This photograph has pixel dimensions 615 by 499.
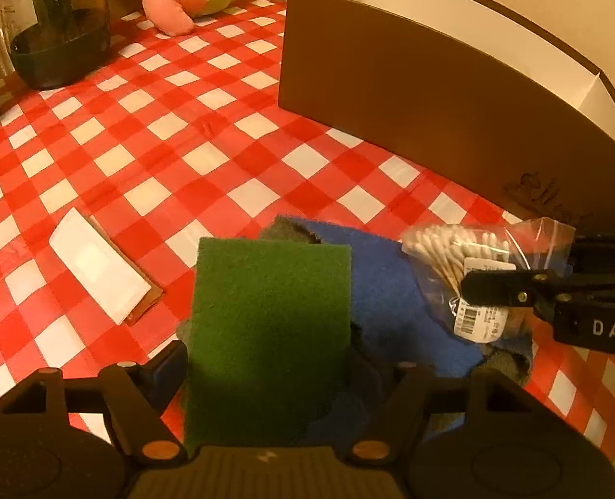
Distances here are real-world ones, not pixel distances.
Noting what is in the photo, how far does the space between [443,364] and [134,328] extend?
0.183m

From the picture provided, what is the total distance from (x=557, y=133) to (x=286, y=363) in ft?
0.799

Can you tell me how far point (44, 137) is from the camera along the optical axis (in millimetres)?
256

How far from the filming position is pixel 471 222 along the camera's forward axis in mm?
270

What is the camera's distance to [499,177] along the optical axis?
0.263 m

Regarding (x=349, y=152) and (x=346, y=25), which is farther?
(x=349, y=152)

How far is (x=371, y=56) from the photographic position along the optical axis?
233 millimetres

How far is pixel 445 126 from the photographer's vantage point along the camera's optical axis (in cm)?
25.3

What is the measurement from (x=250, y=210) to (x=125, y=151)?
12.1 centimetres

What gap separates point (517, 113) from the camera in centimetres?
21.4

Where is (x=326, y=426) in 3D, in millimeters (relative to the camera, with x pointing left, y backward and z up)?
(-9, -130, -70)

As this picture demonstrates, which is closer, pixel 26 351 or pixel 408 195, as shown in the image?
pixel 26 351

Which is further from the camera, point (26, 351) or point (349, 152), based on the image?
point (349, 152)

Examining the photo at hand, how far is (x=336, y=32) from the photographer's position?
227mm

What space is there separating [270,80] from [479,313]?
28.3cm

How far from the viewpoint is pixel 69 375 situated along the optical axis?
0.163m

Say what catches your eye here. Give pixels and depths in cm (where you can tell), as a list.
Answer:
- blue towel [398,301]: 21.0 cm
- glass jar [56,27]
- green-topped yellow sponge [271,319]: 13.8 cm
- white card [100,268]: 18.7 cm

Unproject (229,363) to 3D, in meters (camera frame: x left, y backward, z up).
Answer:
(0.029, -0.132, -0.044)
